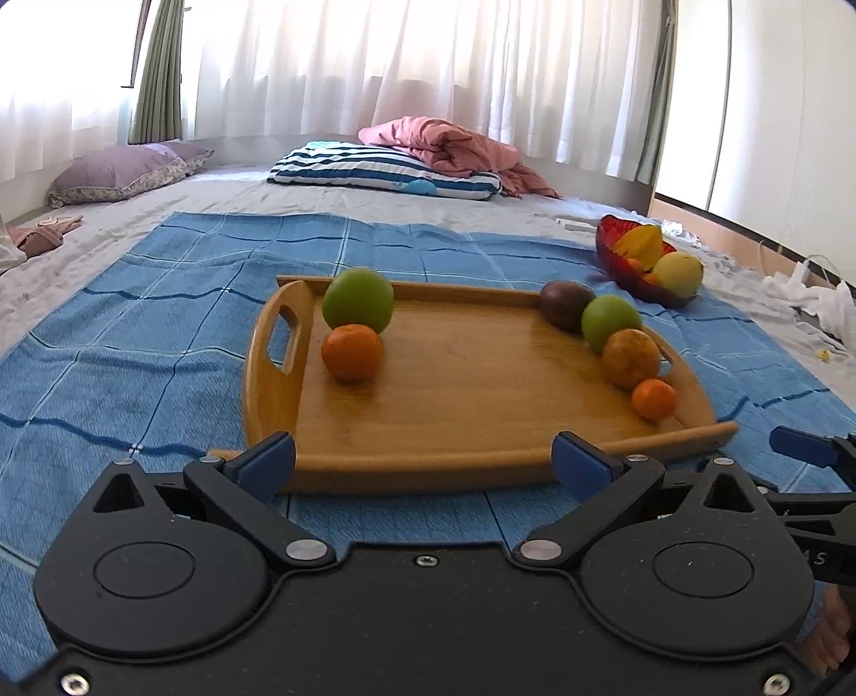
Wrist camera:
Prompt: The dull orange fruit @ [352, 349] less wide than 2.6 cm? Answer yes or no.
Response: No.

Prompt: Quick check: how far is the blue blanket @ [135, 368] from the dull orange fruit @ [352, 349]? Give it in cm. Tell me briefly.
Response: Close to 18.5 cm.

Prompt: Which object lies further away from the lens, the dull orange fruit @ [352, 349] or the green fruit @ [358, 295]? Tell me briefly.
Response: Looks like the green fruit.

